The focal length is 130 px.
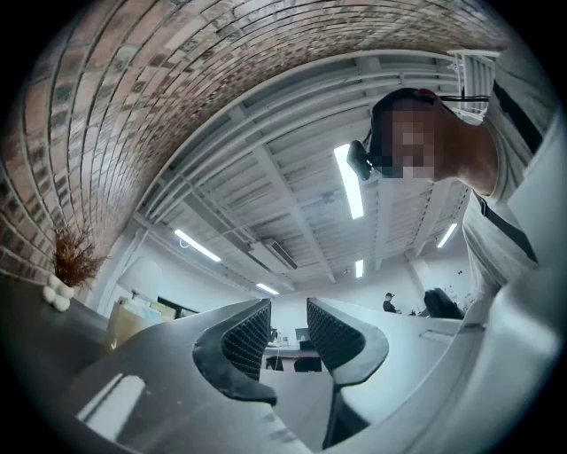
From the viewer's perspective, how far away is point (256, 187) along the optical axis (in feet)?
7.013

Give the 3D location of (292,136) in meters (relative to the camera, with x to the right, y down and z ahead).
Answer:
(0.100, -1.237, 1.582)

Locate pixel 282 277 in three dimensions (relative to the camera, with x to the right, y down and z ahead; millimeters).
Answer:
(-101, 1552, 4057)

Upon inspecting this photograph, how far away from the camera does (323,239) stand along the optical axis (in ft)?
9.932

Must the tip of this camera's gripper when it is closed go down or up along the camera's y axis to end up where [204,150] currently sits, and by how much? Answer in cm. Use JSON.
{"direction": "up", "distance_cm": 95.3}

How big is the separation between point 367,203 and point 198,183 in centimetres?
286.9

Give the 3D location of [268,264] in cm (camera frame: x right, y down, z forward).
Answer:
(-41.7, 93.1, 329.3)

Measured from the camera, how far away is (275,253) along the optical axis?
2.953 metres

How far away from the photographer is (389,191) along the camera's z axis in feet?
6.459

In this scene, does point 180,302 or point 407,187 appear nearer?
point 407,187

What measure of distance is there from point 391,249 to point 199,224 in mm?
5199

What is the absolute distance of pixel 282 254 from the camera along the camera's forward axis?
3017 millimetres

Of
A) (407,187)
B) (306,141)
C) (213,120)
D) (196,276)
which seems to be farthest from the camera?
(196,276)

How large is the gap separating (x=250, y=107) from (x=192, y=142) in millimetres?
888

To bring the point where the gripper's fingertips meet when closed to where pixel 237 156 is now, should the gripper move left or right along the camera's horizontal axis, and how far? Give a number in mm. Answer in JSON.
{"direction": "left", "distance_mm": 555}

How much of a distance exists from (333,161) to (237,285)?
4.086 meters

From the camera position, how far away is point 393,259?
3.795 m

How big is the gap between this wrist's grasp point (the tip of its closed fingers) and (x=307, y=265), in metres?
3.881

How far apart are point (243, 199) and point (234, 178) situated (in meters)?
0.404

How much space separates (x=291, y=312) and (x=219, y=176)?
419.6 cm

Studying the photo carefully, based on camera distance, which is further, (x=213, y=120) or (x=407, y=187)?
(x=407, y=187)

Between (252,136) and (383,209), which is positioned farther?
(383,209)

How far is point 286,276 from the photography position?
4260mm

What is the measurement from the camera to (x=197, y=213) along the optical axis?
216.2 centimetres

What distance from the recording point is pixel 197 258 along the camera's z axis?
292.8cm

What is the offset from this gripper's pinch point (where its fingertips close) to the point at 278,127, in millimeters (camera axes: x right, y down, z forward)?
(-83, -1185, 1175)

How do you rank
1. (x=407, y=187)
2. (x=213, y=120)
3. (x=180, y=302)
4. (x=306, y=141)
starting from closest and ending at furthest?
1. (x=213, y=120)
2. (x=306, y=141)
3. (x=407, y=187)
4. (x=180, y=302)
